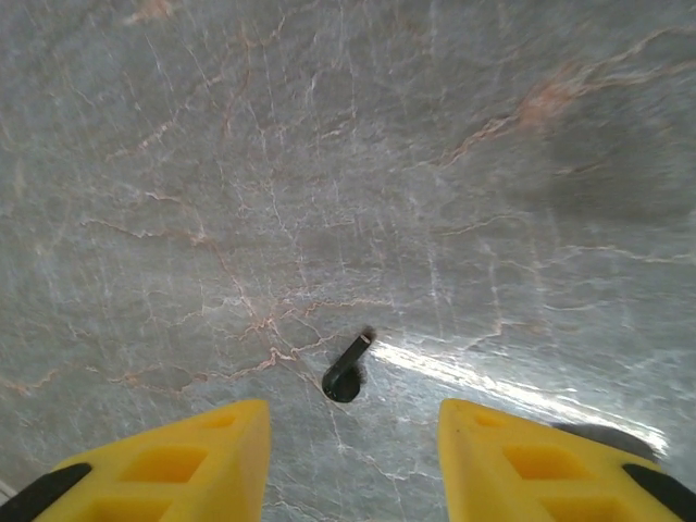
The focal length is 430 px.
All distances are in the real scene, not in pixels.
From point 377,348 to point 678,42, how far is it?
13.5 cm

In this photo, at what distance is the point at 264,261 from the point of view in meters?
0.19

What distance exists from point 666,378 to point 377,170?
0.373 ft

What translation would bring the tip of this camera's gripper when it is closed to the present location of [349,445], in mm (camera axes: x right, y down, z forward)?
(-2, 51, 102)

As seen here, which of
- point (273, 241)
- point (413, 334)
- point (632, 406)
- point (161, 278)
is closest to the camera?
point (632, 406)

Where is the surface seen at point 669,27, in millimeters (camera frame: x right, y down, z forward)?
(81, -59, 108)

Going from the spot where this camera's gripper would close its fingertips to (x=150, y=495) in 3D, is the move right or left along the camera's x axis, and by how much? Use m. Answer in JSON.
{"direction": "left", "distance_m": 0.028}

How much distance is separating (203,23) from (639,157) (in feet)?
0.55

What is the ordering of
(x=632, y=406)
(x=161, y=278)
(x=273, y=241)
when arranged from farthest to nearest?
(x=161, y=278)
(x=273, y=241)
(x=632, y=406)

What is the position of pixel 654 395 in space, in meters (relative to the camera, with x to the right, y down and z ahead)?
(0.094, 0.043, 0.131)

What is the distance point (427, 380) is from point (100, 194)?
199 millimetres

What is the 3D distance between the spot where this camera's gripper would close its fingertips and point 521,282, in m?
0.08

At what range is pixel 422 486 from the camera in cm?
18.2

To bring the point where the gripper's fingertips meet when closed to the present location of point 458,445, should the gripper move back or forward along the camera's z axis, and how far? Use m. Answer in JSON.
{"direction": "back", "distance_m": 0.017}

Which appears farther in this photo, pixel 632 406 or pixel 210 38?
pixel 210 38

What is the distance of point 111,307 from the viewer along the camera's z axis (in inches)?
10.10

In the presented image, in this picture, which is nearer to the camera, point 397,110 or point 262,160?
point 397,110

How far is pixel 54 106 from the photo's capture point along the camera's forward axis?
23.2 cm

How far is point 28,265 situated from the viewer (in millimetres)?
290

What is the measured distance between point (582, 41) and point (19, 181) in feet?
1.04

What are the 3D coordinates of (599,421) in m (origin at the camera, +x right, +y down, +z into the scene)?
(0.083, 0.055, 0.141)

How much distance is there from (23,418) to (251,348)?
292 millimetres

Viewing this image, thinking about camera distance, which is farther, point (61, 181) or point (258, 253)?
point (61, 181)

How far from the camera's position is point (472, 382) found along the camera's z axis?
0.521 ft

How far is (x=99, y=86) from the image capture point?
21.2 cm

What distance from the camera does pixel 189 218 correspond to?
20.6 cm

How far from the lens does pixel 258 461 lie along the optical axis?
0.08 metres
